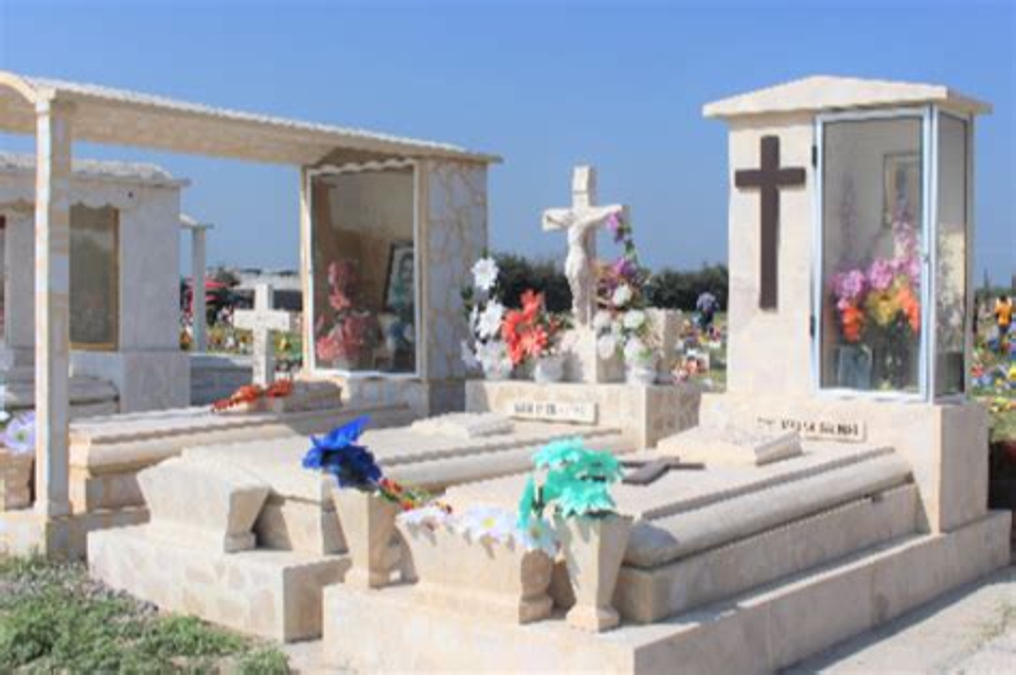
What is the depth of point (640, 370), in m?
8.859
